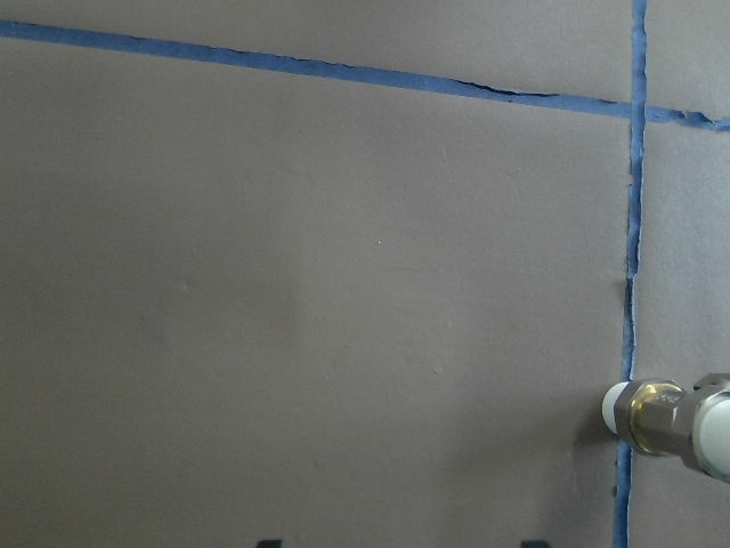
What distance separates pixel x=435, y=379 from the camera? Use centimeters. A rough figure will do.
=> 30 centimeters.
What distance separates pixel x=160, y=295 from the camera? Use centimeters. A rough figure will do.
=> 29 centimeters.
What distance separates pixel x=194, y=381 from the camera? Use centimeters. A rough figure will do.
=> 29 centimeters.
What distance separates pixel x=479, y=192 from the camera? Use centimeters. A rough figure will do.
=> 32 centimeters.
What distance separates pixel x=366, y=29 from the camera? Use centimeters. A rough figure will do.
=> 32 centimeters.
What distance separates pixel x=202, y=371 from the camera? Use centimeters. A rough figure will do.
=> 29 centimeters.
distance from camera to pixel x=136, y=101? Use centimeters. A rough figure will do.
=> 30 centimeters.
